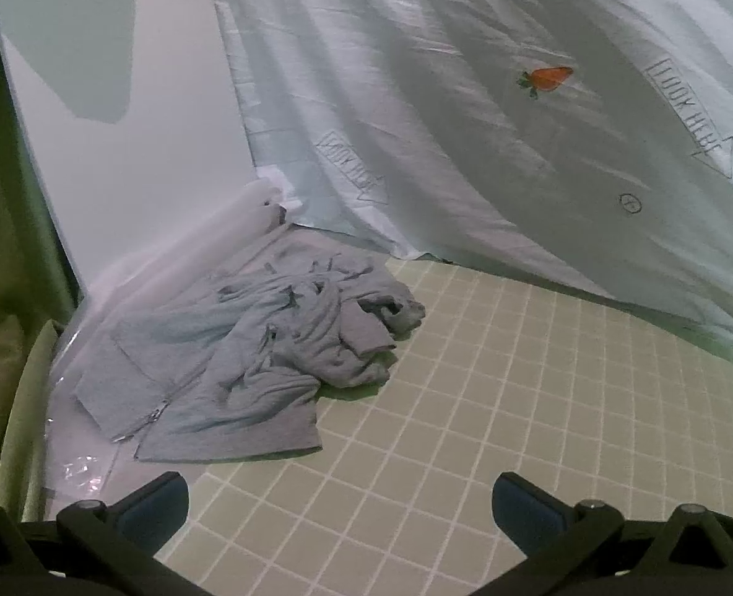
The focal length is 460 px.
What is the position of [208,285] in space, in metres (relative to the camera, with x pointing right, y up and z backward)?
(-0.213, 0.019, -0.604)

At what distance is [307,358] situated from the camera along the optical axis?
454mm

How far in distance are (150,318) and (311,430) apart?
0.248 m

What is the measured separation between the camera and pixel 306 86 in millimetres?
649

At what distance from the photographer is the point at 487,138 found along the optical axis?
0.576m

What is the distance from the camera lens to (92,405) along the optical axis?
42.1 cm

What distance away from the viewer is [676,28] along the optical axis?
35.0 centimetres

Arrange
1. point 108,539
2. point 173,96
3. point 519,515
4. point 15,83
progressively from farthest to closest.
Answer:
point 173,96, point 15,83, point 519,515, point 108,539

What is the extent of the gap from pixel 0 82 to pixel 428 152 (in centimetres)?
57.1

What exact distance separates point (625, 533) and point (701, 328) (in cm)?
62.8

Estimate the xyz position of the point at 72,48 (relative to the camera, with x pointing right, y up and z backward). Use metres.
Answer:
(-0.357, 0.327, -0.432)

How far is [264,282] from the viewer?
1.793 ft

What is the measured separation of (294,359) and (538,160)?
39.7cm

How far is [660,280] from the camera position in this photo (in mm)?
559

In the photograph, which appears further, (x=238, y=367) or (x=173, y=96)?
(x=173, y=96)

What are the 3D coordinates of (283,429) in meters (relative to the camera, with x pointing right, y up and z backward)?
(-0.077, -0.121, -0.412)

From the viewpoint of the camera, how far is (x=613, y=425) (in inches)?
15.72

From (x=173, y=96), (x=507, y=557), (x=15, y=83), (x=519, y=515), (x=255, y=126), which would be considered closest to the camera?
(x=519, y=515)

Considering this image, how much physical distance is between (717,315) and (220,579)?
685 mm

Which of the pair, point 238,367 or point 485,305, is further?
point 485,305

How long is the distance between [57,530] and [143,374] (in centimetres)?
43.0

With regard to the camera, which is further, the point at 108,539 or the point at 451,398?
the point at 451,398

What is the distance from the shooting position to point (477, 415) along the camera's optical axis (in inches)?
16.53
